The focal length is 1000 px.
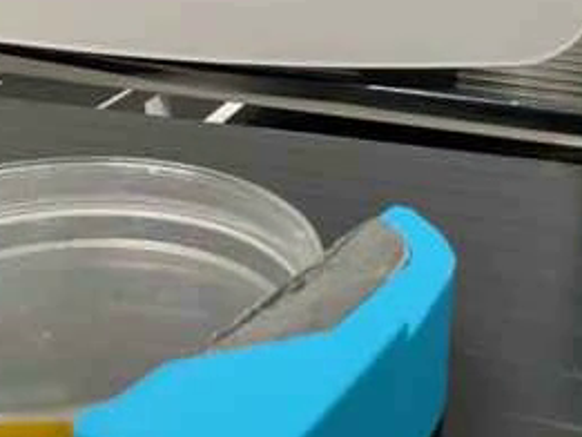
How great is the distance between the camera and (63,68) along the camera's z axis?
0.382 meters

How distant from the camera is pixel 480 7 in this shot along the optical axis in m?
0.331

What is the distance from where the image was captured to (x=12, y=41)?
1.229 ft

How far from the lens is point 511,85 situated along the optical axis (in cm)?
34.9

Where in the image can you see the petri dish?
(30,313)

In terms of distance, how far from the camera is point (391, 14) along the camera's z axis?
13.28 inches

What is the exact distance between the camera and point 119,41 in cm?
36.3

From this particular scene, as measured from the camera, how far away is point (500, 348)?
19.3 centimetres
